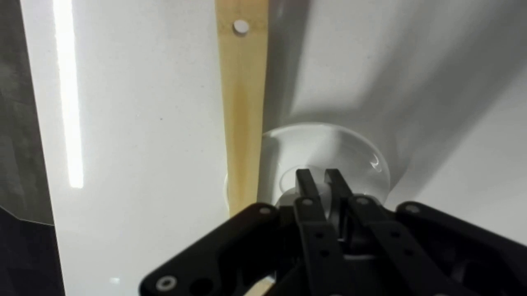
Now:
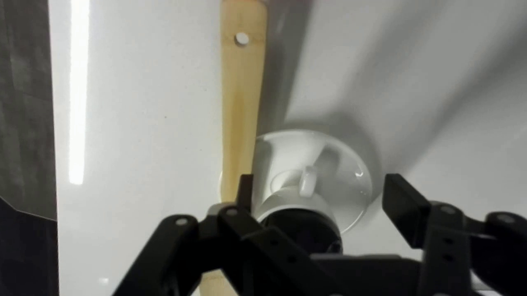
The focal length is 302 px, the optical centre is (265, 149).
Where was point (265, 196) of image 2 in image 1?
[275, 196]
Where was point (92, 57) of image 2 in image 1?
[74, 60]
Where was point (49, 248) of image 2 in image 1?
[55, 254]
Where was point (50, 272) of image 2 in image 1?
[58, 277]
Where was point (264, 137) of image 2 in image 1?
[271, 133]
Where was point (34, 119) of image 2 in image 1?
[26, 126]
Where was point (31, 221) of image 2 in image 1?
[34, 229]
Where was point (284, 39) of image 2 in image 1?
[287, 24]
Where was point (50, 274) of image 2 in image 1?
[59, 279]
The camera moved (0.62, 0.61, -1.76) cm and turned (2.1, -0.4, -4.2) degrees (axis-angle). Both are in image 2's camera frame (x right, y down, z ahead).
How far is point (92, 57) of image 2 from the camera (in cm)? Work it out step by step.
Match in image 1: (74, 60)
Lens distortion: small
Without the rotation = (74, 60) rotated by (-2.1, 0.4, 4.2) degrees = (85, 59)
Disparity in x = 85 - 92 = -7 px, too small to triangulate
Depth ≈ 20.5 cm
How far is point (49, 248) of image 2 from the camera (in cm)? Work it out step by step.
Match in image 1: (55, 254)
Lens distortion: small
Without the rotation = (55, 254) rotated by (-2.1, 0.4, 4.2) degrees = (48, 250)
Disparity in y = 250 - 248 = 2 px, too small to triangulate
Depth ≈ 180.7 cm
